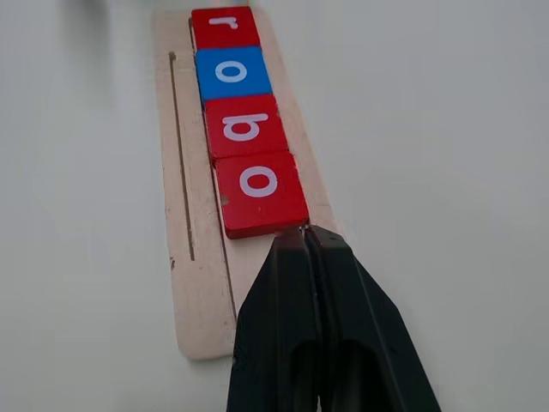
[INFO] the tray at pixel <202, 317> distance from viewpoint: 11.3 centimeters
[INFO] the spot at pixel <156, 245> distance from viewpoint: 12.8 centimeters
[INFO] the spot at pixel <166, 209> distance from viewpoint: 13.1 centimeters
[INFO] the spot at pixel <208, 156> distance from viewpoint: 14.0 centimeters
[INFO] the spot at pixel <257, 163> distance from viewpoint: 13.3 centimeters
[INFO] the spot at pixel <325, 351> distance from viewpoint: 6.1 centimeters
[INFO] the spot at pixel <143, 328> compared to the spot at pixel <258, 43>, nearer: the spot at pixel <143, 328>
